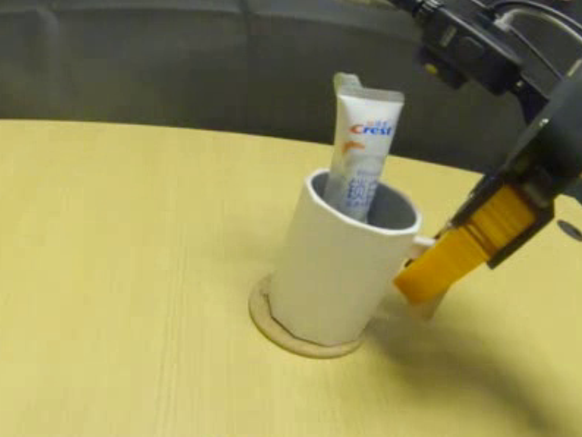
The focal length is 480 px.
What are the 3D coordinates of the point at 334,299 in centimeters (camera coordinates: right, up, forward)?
(3.4, -6.4, 33.6)

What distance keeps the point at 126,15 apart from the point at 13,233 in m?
0.505

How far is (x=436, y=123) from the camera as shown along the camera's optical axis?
825 millimetres

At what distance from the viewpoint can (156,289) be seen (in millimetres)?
384

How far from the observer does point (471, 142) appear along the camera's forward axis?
0.847 m

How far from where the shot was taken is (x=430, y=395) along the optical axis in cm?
35.7

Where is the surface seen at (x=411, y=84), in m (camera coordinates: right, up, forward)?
(0.235, 0.264, 0.798)

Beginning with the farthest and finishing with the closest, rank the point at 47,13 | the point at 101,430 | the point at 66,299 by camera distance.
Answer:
the point at 47,13 > the point at 66,299 > the point at 101,430

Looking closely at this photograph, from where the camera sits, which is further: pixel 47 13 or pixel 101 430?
pixel 47 13

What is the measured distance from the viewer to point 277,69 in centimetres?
77.3

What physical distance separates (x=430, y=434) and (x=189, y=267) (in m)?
0.271

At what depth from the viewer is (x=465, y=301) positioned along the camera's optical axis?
48.6cm

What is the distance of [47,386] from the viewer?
0.261 meters

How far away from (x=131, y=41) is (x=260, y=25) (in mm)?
219

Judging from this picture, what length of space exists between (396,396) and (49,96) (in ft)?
2.408

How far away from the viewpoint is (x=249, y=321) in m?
0.381

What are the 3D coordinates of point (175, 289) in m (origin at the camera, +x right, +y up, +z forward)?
(-0.099, -0.070, 0.391)

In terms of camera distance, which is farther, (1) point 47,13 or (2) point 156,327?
(1) point 47,13

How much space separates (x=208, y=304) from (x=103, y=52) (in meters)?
0.565

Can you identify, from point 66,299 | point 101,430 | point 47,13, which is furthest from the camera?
point 47,13

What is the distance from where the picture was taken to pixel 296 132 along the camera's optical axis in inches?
32.23

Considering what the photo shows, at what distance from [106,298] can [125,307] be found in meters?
0.020

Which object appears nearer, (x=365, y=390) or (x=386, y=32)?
(x=365, y=390)
